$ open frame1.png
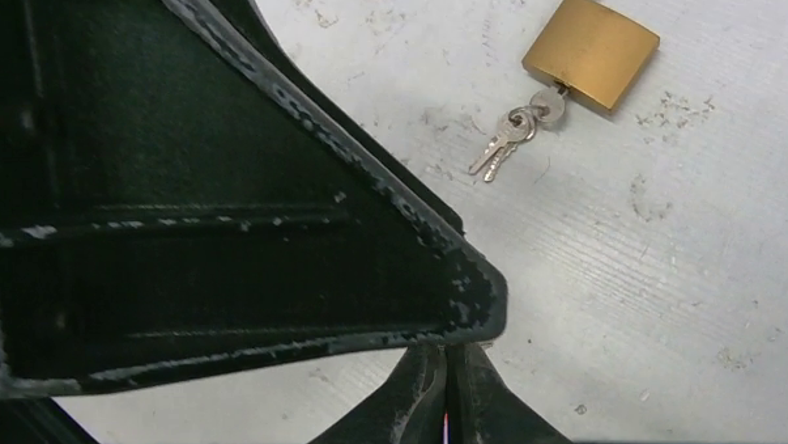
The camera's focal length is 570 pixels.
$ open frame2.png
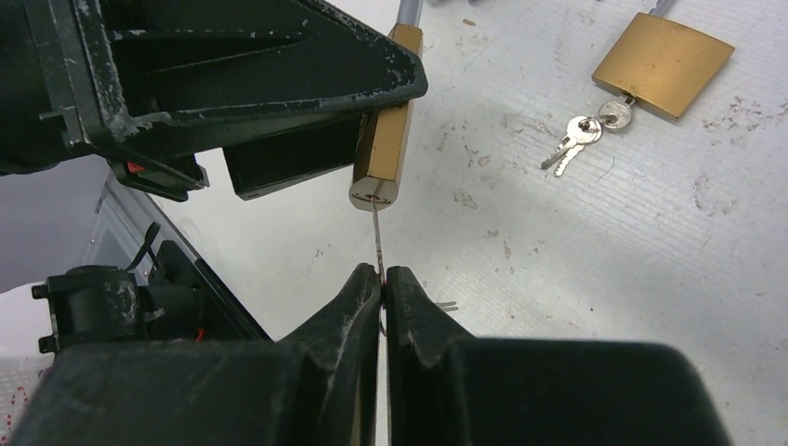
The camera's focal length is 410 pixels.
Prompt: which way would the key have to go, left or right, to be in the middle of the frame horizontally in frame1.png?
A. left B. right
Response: A. left

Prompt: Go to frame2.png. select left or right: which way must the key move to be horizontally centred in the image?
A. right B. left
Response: B. left

